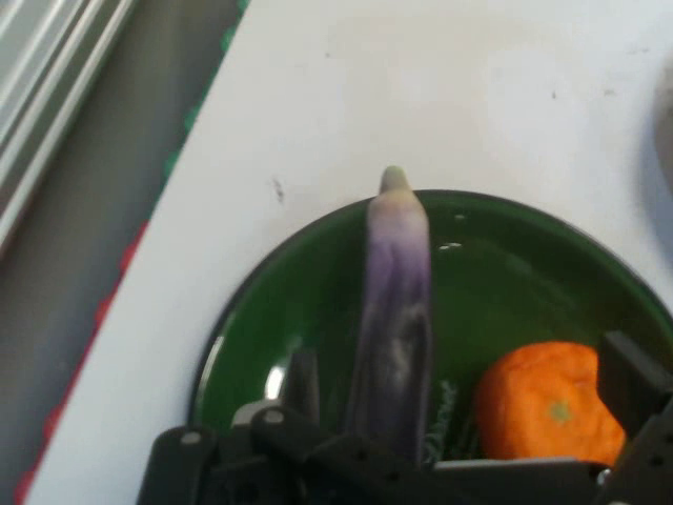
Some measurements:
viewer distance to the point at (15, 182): 440 millimeters
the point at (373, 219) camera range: 284 millimeters
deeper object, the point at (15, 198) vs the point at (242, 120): the point at (15, 198)
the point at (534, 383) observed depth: 251 millimeters
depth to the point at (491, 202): 301 millimeters
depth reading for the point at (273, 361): 302 millimeters
